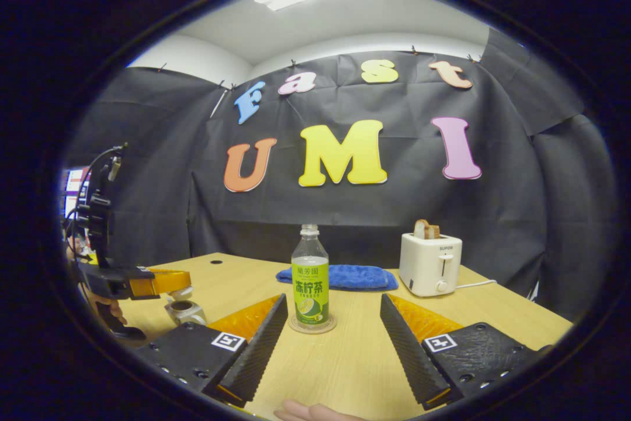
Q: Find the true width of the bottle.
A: Approx. 0.055 m
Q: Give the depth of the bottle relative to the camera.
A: Approx. 0.271 m
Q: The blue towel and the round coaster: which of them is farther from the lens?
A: The blue towel
